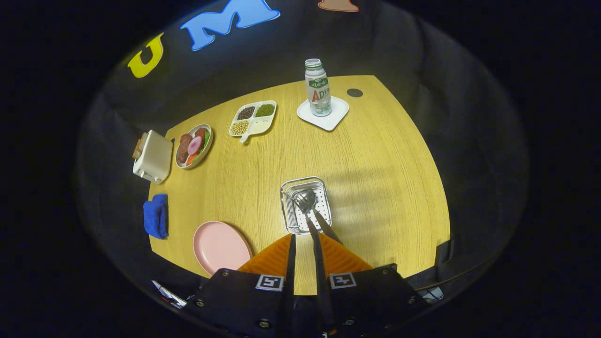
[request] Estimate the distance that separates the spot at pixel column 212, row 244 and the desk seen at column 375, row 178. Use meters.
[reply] 0.463 m
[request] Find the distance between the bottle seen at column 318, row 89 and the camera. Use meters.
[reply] 0.307 m
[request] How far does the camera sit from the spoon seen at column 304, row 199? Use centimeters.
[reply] 30.3 cm
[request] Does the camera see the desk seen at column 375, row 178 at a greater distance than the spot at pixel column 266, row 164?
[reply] nope
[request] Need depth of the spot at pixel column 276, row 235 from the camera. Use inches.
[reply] 12.0 in
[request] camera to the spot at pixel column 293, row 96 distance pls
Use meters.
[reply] 0.469 m
